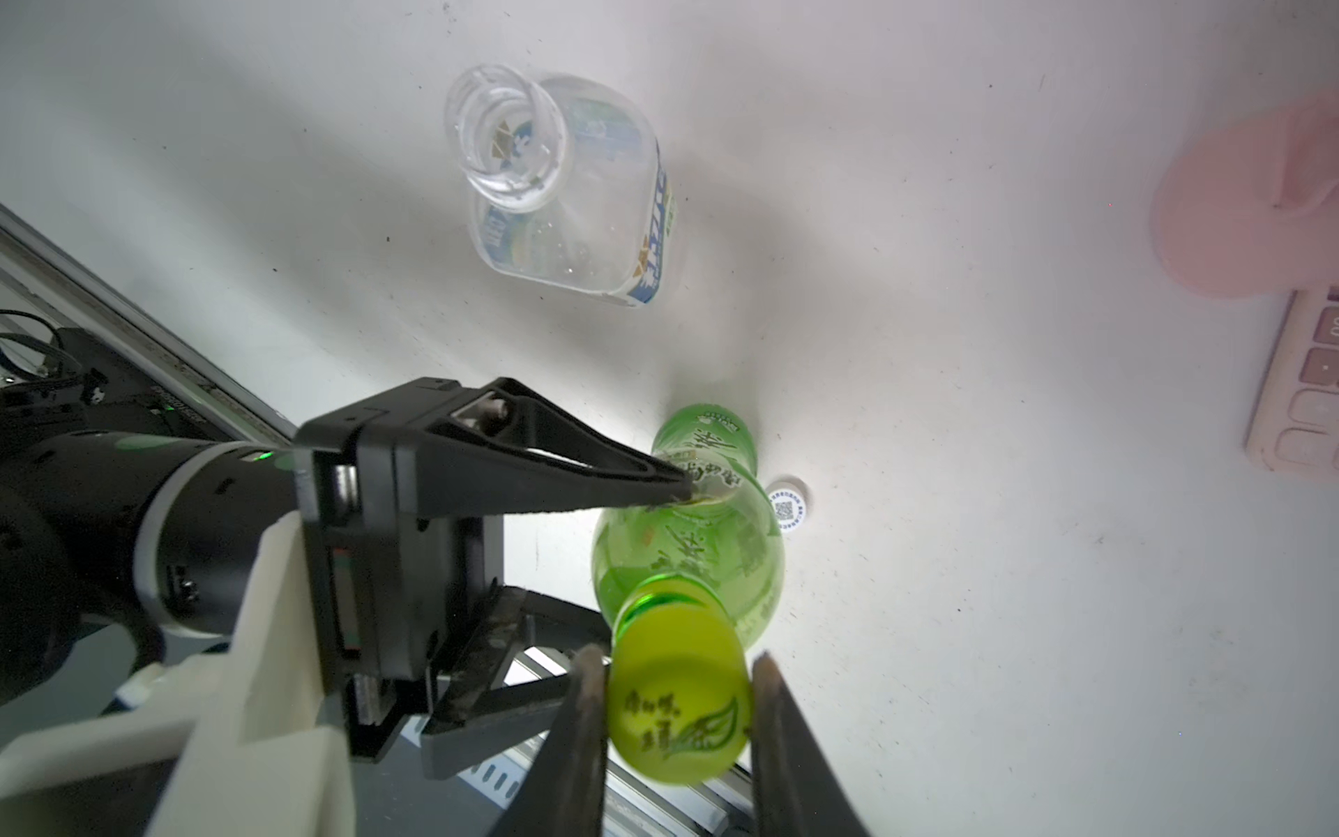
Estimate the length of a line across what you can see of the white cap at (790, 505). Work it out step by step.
Real size ~ 3.2 cm
Endpoints: (781, 479), (798, 527)
Size in pixels = sqrt((798 - 781)**2 + (527 - 479)**2) = 51 px
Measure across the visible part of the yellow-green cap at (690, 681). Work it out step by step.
Real size ~ 2.7 cm
Endpoints: (608, 681), (749, 681)
Size in pixels = 749 - 608 = 141 px
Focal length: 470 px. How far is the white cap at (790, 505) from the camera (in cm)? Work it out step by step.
Distance from the camera = focal length * real size / size in pixels = 470 * 3.2 / 51 = 29.5 cm
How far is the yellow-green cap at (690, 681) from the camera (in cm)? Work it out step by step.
Distance from the camera = focal length * real size / size in pixels = 470 * 2.7 / 141 = 9.0 cm
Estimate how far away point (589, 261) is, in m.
0.160
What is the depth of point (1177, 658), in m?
0.310
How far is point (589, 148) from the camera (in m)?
0.148
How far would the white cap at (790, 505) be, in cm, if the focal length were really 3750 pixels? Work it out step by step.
Distance from the camera = focal length * real size / size in pixels = 3750 * 3.2 / 51 = 235.3 cm
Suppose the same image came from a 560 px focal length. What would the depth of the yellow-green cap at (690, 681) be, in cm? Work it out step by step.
Distance from the camera = focal length * real size / size in pixels = 560 * 2.7 / 141 = 10.7 cm
